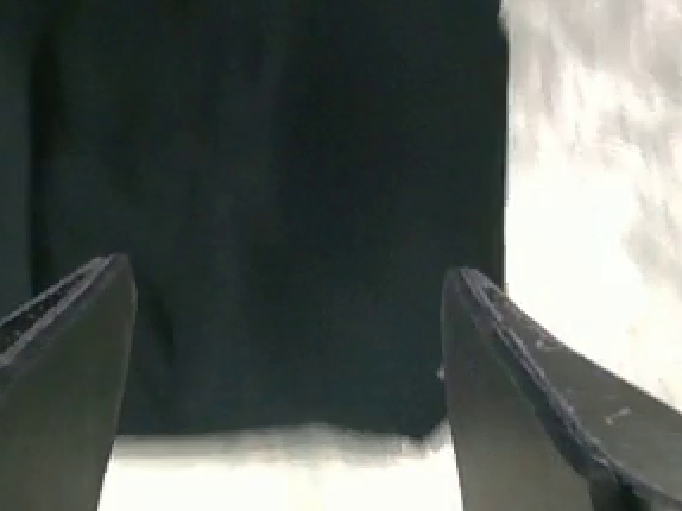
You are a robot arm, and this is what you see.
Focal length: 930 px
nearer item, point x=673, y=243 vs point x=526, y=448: Point x=526, y=448
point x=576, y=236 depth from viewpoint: 289 millimeters
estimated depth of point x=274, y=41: 274 millimeters
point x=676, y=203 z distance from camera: 287 millimeters
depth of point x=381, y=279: 290 millimeters
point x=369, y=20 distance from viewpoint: 275 millimeters
